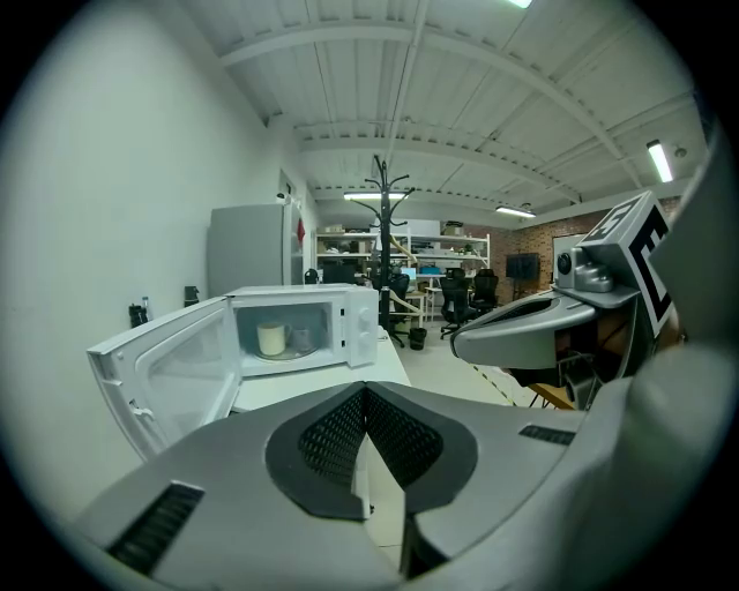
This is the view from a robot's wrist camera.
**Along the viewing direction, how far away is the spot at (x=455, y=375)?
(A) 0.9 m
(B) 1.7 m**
B

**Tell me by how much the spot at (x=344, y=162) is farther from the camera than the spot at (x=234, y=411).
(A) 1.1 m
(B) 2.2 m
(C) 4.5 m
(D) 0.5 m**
B

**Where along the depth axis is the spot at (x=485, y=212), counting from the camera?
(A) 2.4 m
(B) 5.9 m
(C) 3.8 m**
C

